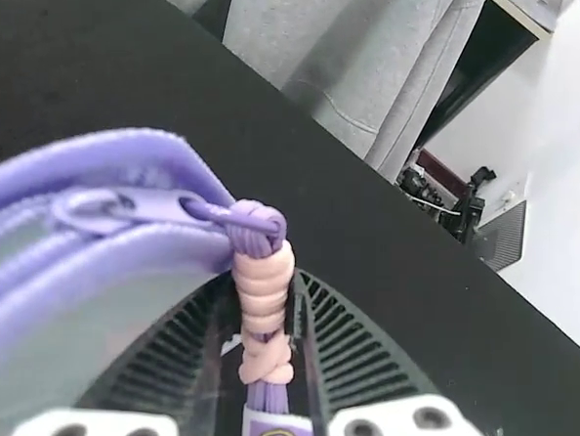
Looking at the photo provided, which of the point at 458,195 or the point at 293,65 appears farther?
the point at 458,195

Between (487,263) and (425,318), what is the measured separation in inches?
37.43

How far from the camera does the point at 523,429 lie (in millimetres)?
378

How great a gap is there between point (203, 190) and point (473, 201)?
1.542 meters

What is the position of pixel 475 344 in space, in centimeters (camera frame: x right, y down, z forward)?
(16.7, 11.4, 40.3)

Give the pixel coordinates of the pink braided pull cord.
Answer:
(264,273)

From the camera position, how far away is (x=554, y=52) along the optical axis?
1420 millimetres

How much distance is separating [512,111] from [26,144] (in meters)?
1.597

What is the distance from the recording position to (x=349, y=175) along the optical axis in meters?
0.446

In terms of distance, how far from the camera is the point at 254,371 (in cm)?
13.6

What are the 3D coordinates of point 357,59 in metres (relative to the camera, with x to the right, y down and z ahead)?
(0.099, -0.231, 0.641)

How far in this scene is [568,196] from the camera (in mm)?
1125

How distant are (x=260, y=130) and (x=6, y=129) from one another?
0.670ft

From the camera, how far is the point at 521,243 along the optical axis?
1160 millimetres

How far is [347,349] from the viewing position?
0.328 feet

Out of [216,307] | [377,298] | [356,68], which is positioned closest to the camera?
[216,307]

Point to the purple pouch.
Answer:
[103, 165]

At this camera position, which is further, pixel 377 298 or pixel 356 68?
pixel 356 68

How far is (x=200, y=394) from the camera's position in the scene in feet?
0.313
